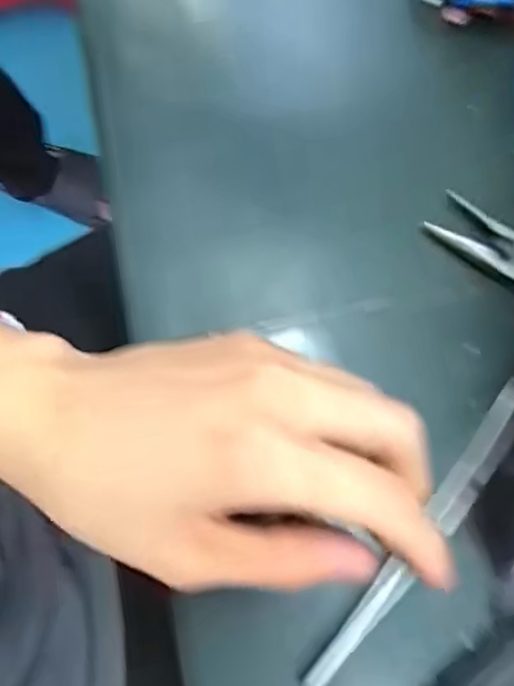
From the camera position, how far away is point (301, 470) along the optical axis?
16.9 centimetres

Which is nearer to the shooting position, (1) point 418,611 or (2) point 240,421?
(2) point 240,421

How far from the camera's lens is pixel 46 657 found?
0.339 metres

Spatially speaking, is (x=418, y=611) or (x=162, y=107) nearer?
(x=418, y=611)

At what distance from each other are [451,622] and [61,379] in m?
0.161

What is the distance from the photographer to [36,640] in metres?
0.337

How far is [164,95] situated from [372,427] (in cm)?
45.8

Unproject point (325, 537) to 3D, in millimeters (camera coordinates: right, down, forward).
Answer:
(22, 61, 198)

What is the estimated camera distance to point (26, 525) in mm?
348

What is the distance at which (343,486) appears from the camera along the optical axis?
17.1 cm

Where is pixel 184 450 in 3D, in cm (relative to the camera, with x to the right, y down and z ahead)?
(-2.1, 3.0, 17.3)

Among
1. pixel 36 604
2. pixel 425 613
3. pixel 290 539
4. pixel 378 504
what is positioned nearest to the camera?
pixel 378 504

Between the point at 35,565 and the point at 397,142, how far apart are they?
1.421 feet

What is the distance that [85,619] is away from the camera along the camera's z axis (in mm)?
353

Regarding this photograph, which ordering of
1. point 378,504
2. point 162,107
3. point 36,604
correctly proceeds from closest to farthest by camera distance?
point 378,504, point 36,604, point 162,107

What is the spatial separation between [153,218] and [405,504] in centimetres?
53.3

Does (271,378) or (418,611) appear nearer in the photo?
(271,378)

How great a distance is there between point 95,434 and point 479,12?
9.28 inches

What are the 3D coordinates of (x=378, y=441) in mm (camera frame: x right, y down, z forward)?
(37, 29, 187)

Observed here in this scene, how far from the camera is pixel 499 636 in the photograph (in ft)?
0.712

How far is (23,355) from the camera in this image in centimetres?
21.3

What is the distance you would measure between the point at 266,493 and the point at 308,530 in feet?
0.116

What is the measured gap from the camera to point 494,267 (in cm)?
23.2
